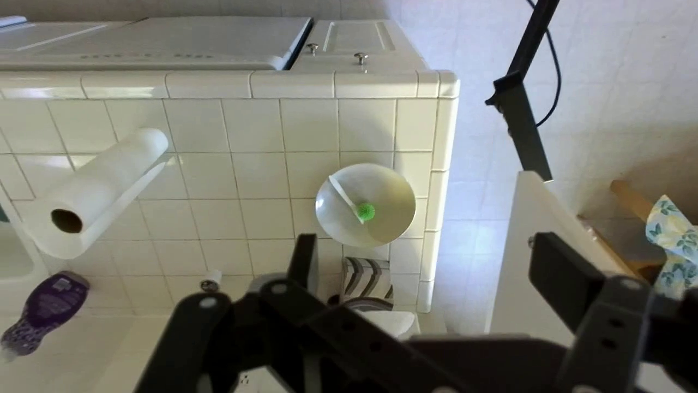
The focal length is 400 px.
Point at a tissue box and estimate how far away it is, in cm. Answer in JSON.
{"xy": [367, 288], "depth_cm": 87.5}
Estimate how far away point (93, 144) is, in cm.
80.7
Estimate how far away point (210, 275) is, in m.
0.951
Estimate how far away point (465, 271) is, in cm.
223.3
